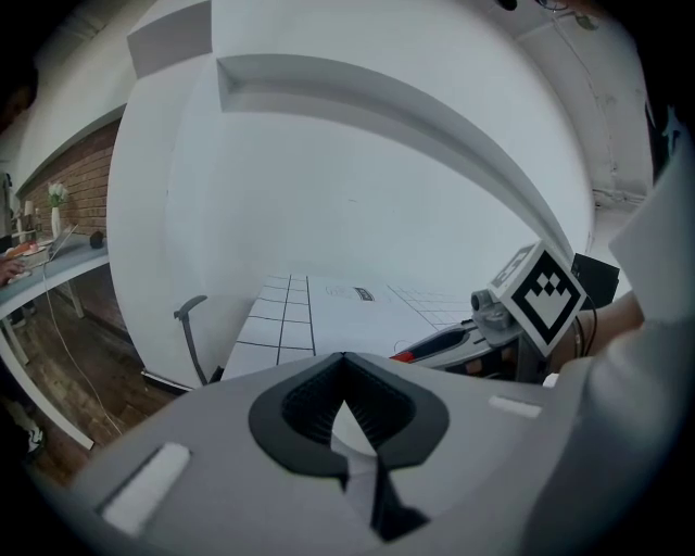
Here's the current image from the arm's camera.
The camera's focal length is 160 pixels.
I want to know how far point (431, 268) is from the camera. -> around 0.733 m
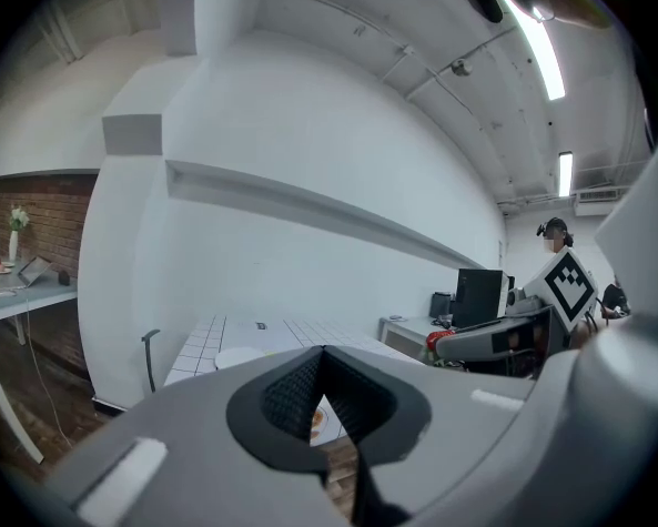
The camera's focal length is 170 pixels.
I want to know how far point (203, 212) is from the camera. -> around 0.742 m
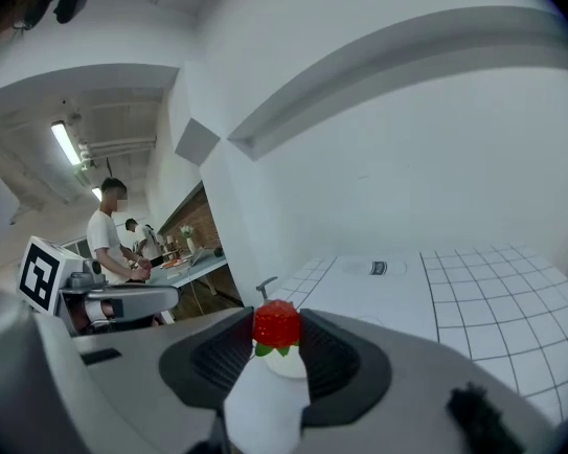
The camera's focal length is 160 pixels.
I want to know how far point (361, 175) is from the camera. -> around 0.610 m
